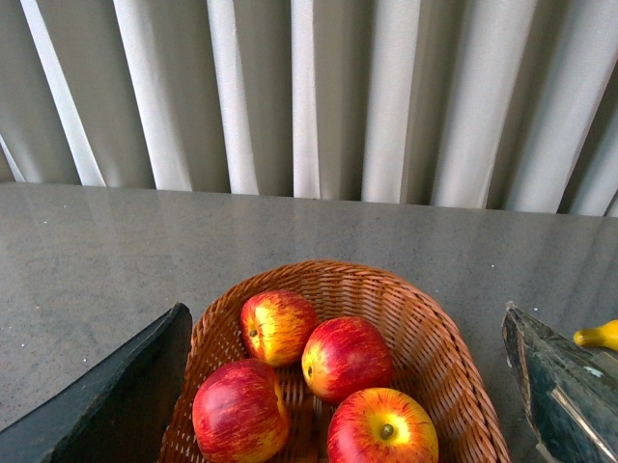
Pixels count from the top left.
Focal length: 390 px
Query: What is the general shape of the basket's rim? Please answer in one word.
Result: Round
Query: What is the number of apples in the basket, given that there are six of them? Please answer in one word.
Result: Four
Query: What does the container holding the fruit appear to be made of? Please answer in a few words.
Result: Woven brown wicker
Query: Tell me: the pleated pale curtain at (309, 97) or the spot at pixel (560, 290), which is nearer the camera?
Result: the spot at pixel (560, 290)
